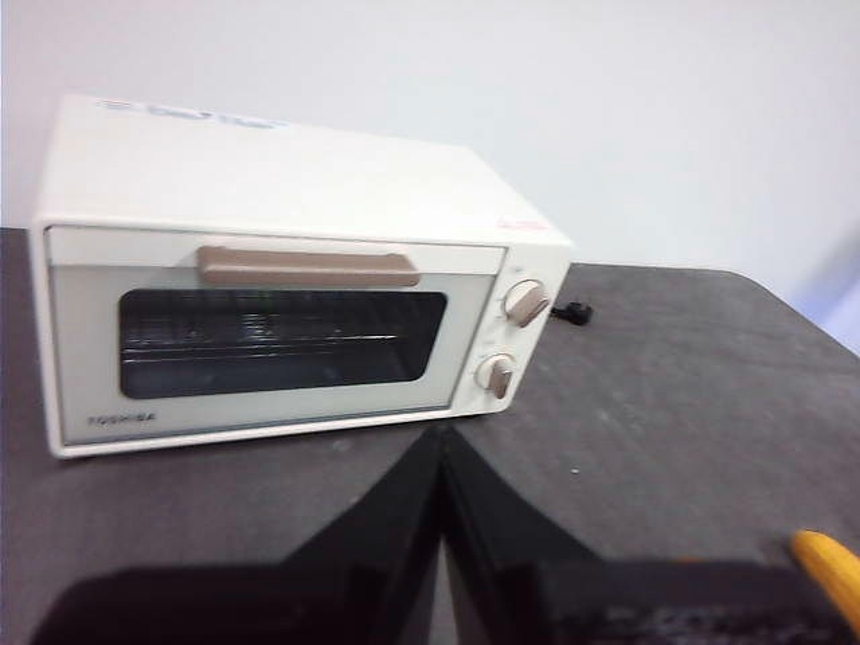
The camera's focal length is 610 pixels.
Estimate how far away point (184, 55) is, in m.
0.63
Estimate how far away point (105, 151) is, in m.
0.40
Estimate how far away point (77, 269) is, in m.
0.34
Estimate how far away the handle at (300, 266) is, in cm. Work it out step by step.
Actual span ≈ 13.2 cm
Opposite edges: (197, 265), (415, 269)
Apparent span = √((415 − 197)² + (269 − 265)²) = 218 px
Distance = focal length × actual span ÷ apparent span = 610 × 13.2 ÷ 218 = 36.9 cm
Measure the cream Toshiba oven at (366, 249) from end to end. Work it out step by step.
Actual span ≈ 35.1 cm
Opposite edges: (33, 280), (558, 232)
Apparent span = √((558 − 33)² + (280 − 232)²) = 527 px
